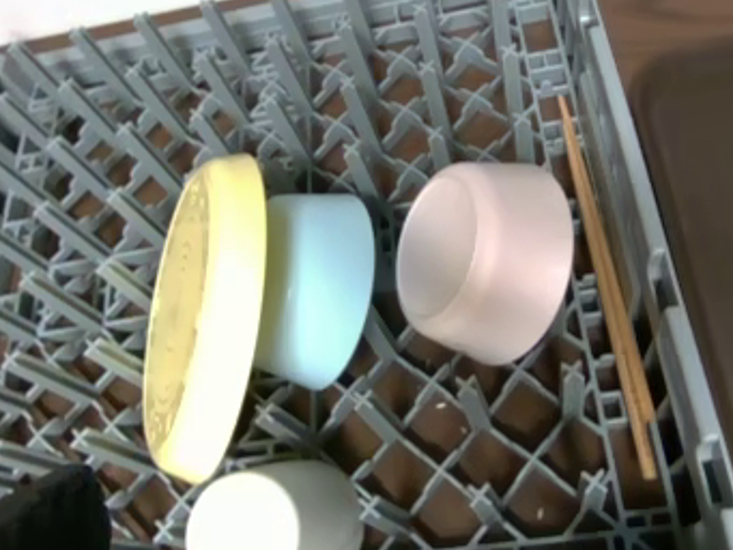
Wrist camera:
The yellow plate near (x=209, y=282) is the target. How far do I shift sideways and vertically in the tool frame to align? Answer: left by 9.3 centimetres; down by 7.7 centimetres
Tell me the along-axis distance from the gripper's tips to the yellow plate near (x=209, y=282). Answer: about 21.2 centimetres
